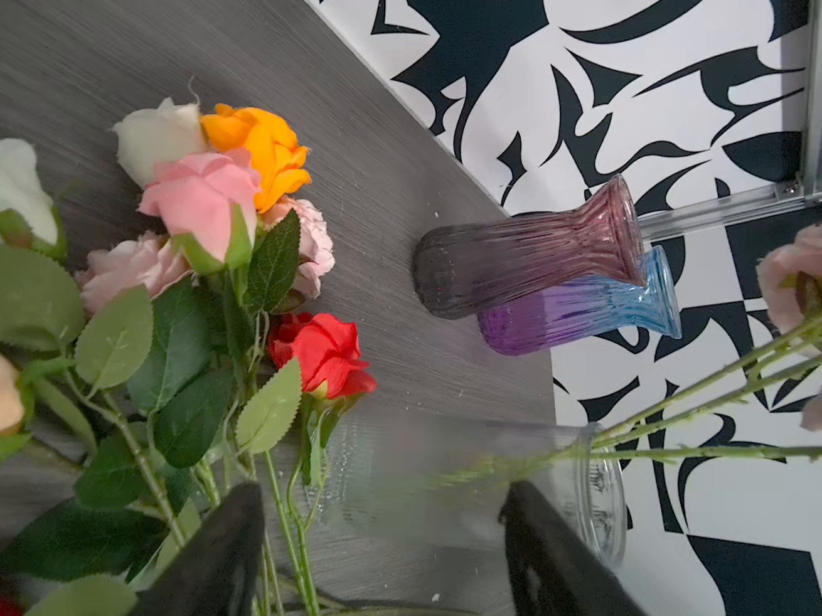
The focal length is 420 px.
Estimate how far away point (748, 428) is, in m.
0.631
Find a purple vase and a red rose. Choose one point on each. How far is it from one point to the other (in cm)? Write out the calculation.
Purple vase: at (592, 304), depth ≈ 51.2 cm
Red rose: at (315, 338), depth ≈ 28.2 cm
Difference in the image plane ≈ 30.0 cm
Depth difference = 51.2 - 28.2 = 23.0 cm
Straight-line distance = sqrt(difference in the image plane^2 + depth difference^2) = sqrt(30.0^2 + 23.0^2) = 37.8 cm
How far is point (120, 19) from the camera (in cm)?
27.3
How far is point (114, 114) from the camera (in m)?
0.259
